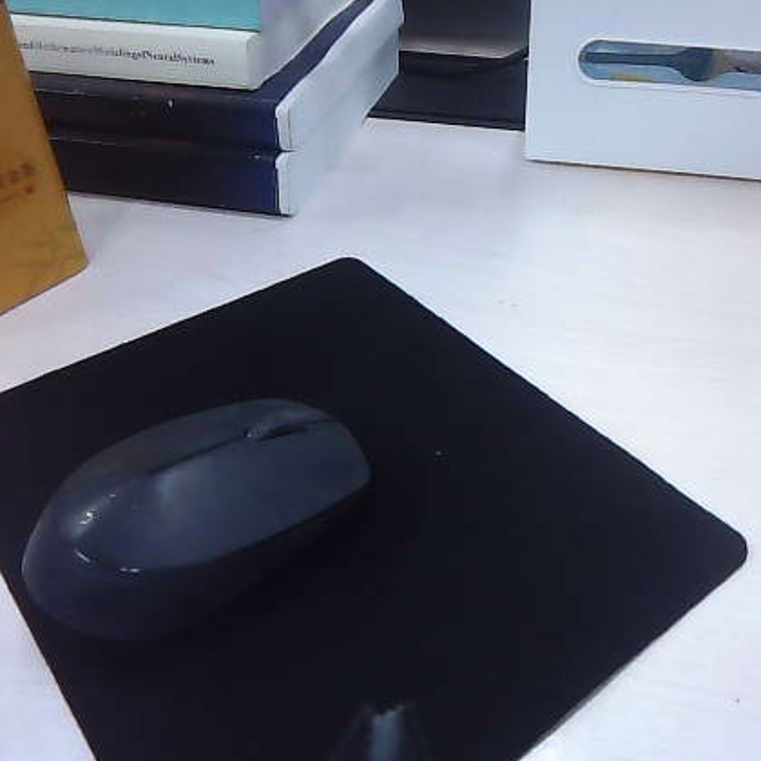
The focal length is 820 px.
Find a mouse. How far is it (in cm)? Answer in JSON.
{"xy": [182, 515], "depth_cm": 21.9}
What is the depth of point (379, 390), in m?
0.308
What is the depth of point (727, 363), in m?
0.325
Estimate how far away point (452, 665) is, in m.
0.222
